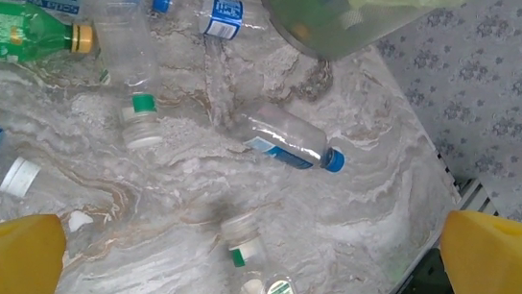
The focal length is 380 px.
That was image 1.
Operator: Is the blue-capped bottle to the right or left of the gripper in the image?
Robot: Right.
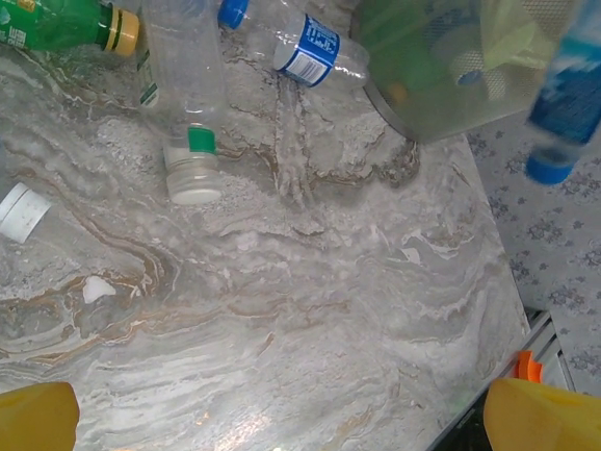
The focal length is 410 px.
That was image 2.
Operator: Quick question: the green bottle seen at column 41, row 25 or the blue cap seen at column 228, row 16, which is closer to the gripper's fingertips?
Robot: The green bottle.
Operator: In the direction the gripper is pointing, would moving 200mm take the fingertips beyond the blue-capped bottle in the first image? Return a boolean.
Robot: False
